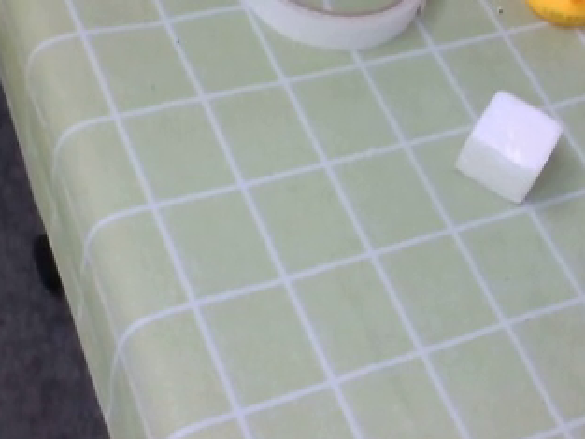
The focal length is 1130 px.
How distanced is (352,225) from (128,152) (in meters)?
0.102

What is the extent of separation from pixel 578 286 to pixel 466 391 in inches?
3.04

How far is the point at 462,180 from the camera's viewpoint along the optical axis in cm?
50.9

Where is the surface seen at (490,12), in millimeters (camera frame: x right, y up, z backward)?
(101, 106, -570)

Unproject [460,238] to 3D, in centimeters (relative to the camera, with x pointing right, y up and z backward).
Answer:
(7.4, -0.8, -49.2)

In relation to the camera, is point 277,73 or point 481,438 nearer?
point 481,438

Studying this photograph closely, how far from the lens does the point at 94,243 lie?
47.1 cm

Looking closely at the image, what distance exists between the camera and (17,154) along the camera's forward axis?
139.5 cm

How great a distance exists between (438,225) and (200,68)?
0.433 ft

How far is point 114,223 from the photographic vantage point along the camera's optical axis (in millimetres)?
472

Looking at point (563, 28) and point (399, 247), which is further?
point (563, 28)

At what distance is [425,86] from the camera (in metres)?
0.536

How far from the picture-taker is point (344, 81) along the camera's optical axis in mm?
530

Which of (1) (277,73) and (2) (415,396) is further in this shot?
(1) (277,73)

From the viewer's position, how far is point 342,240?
482 mm

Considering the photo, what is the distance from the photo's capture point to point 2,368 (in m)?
1.248

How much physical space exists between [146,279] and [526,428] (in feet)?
0.534

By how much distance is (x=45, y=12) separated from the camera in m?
0.528

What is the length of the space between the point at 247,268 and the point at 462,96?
145mm

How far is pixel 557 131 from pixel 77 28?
22.4 centimetres

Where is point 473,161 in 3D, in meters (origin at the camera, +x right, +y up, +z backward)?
(0.081, 0.026, -0.500)
